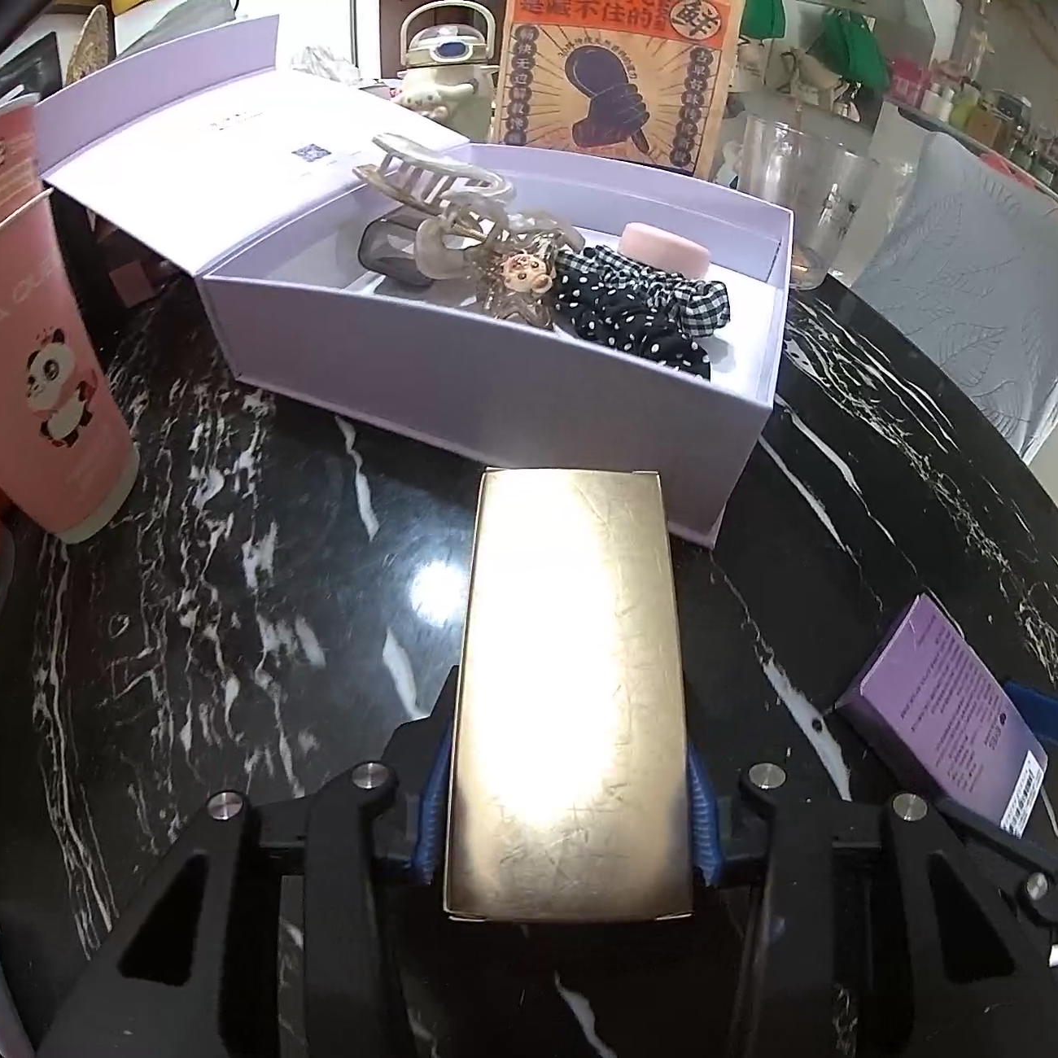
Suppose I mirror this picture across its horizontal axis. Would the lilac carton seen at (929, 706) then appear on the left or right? right
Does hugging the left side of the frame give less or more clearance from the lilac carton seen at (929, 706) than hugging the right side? more
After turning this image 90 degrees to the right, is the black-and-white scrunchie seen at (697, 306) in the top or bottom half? bottom
